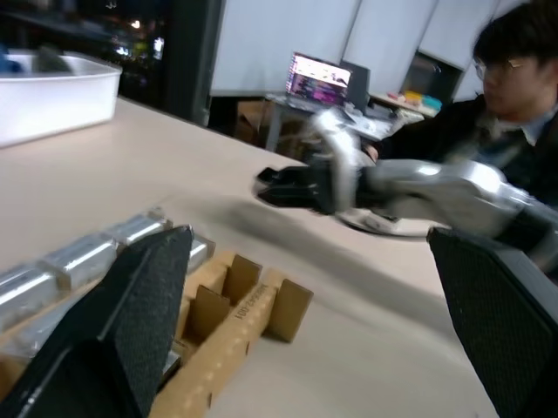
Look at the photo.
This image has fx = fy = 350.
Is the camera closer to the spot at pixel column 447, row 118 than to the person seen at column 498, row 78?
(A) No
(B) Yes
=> A
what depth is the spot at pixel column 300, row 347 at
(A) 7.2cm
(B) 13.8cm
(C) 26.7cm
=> C
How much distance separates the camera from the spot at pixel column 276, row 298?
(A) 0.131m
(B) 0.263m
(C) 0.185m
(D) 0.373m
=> B
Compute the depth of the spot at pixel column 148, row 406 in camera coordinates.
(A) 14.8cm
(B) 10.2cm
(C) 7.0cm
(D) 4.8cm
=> C
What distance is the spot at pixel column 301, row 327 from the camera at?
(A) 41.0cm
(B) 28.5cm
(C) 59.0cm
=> B
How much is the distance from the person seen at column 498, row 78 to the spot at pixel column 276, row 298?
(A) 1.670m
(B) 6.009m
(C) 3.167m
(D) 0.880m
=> D
